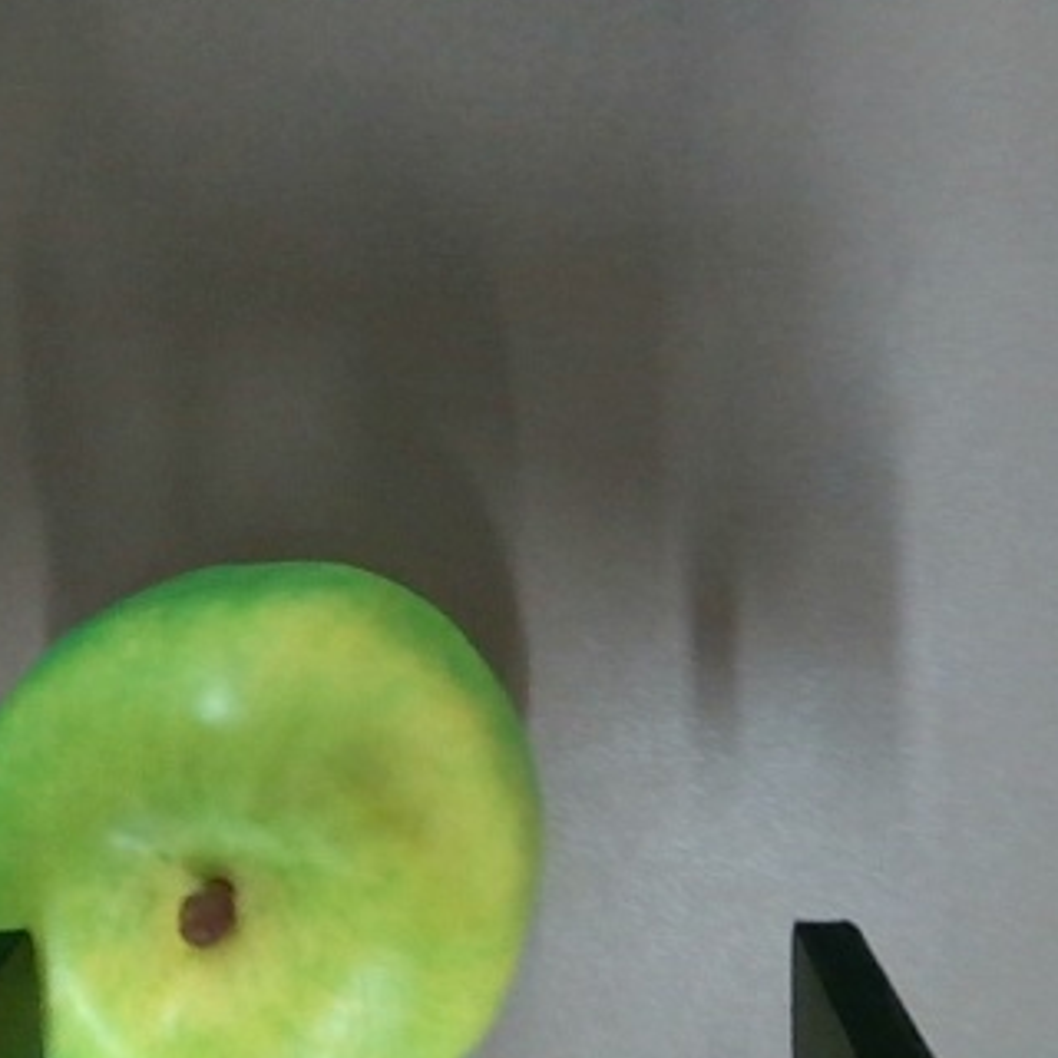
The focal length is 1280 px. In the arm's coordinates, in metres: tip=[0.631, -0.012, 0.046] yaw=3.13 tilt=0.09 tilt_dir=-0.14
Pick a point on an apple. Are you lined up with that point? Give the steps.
Apple: pixel (239, 864)
Going straight down, the gripper lands at: (416, 950)
Gap right in the picture ≈ -0.017 m
Gap up in the picture ≈ 0.020 m
Picture right, in the arm's axes = (cos(yaw), sin(yaw)) = (cos(3.13), sin(3.13)) = (-1.000, 0.012)
Picture up, in the arm's axes = (-sin(yaw), cos(yaw)) = (-0.012, -1.000)
Move = gap right * picture right + gap up * picture up = -0.017 * (-1.000, 0.012) + 0.020 * (-0.012, -1.000) = (0.017, -0.020) m
Goal = tip + move = (0.631, -0.012) + (0.017, -0.020) = (0.648, -0.032) m
Length of the move = sqrt(0.017^2 + (-0.020)^2) = 0.026 m
Lined up (within 0.02 m)? 0.026 >= 0.02, so no
